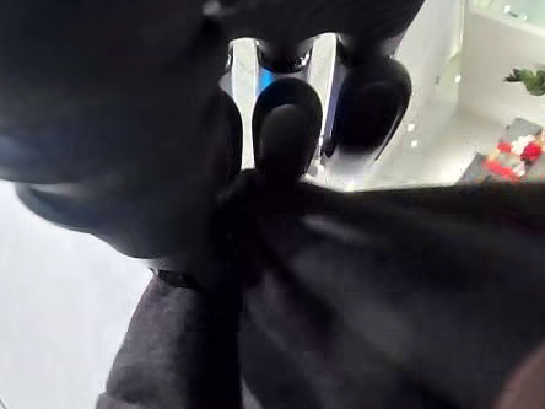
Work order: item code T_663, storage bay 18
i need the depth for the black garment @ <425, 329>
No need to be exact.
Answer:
About 0.08 m.
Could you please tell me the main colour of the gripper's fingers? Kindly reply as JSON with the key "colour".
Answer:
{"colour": "black"}
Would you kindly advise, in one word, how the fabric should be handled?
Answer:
Gently
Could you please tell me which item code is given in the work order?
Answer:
Item code T_663
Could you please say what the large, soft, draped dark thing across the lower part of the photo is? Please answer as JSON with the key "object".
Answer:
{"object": "fabric"}
